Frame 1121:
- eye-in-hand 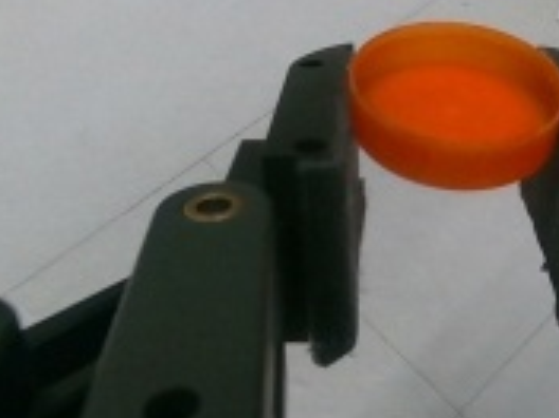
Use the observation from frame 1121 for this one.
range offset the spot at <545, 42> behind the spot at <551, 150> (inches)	4
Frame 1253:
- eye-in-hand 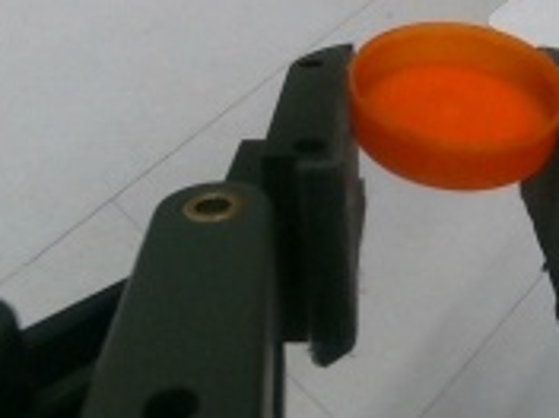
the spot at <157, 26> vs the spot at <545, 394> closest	spot at <545, 394>
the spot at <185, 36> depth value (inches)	8
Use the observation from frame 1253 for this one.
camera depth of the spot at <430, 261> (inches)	6
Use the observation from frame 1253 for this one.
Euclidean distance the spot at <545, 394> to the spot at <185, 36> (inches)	6
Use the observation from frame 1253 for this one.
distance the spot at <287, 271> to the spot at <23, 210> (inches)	5
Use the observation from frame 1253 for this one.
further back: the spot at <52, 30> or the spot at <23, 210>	spot at <52, 30>
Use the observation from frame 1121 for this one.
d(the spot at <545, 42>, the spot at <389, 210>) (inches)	3
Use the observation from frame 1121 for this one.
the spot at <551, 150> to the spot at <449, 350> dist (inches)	3
